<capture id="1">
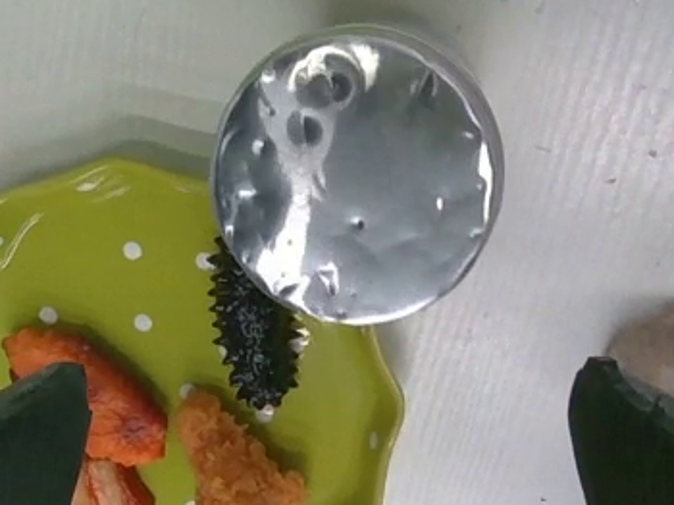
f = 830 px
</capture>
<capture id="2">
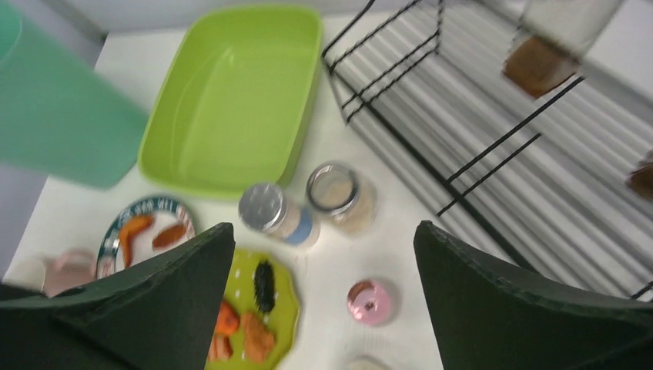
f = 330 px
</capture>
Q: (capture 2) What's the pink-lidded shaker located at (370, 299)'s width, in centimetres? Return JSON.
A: {"result_cm": 5}
